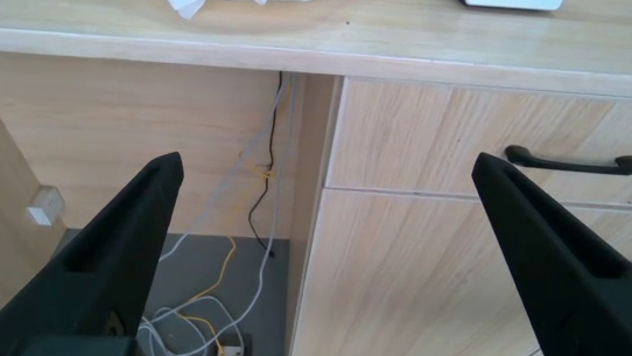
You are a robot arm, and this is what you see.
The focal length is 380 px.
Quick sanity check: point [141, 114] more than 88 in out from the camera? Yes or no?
no
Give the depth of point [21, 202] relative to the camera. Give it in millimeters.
1013 mm
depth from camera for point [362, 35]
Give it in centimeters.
29.9 cm
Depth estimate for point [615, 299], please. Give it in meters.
0.076 m
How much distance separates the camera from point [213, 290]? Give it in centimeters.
113.7 cm
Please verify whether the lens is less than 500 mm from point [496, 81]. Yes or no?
yes
